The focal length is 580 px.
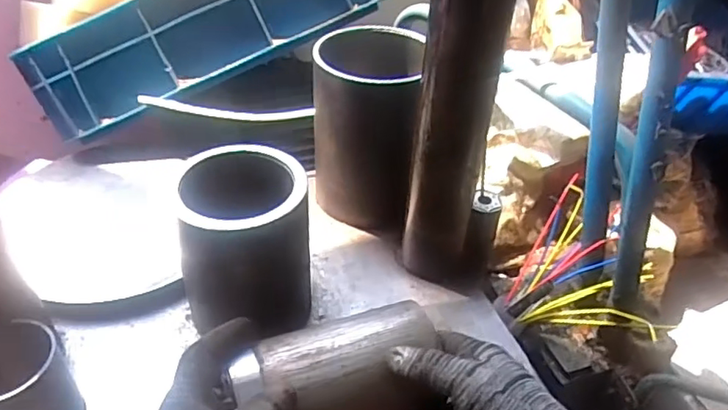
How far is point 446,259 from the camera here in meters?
0.599

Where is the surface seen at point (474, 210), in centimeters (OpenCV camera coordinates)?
(11.2, 0.6, 58.9)

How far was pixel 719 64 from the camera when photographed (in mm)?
1116

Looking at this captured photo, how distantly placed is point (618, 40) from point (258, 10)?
39.6cm

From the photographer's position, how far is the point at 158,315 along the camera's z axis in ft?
1.795

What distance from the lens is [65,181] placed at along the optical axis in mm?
658

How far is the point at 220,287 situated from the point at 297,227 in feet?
0.269

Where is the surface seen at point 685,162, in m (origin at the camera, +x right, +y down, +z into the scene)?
(0.627, -0.084, 1.127)

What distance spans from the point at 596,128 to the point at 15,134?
89.5 centimetres

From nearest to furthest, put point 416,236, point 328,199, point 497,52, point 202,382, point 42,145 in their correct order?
1. point 202,382
2. point 497,52
3. point 416,236
4. point 328,199
5. point 42,145

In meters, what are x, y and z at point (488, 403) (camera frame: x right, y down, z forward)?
(0.078, 0.123, 0.360)

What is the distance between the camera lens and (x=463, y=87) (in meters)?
0.468

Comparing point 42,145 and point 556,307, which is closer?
point 556,307

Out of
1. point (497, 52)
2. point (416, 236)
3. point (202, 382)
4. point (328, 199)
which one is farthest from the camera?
point (328, 199)

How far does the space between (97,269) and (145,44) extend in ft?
0.887

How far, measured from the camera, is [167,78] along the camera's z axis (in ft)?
2.238

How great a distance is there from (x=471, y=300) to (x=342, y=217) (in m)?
0.174

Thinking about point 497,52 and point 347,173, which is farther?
point 347,173

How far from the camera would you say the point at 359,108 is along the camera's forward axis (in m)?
0.568

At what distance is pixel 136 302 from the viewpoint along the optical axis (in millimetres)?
548

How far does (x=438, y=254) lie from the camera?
0.595 m

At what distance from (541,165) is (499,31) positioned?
336 mm

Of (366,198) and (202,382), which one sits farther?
(366,198)
